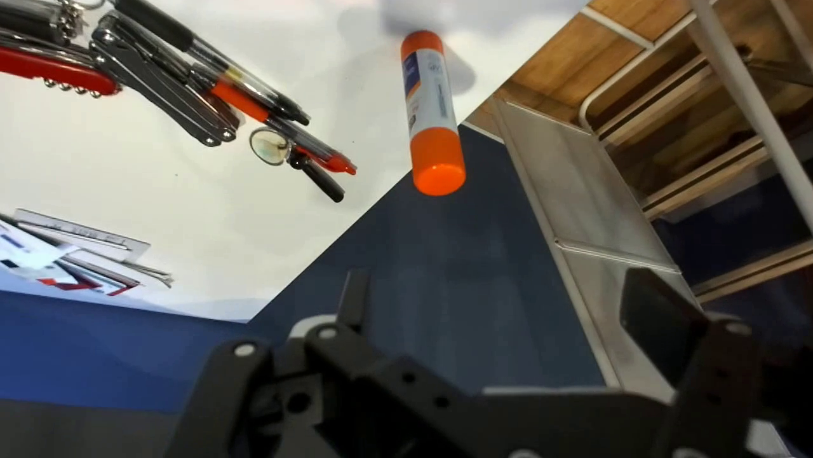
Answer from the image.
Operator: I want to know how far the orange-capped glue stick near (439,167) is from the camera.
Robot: Approx. 22.7 centimetres.
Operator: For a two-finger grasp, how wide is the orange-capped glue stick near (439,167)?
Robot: Approx. 2.4 centimetres.
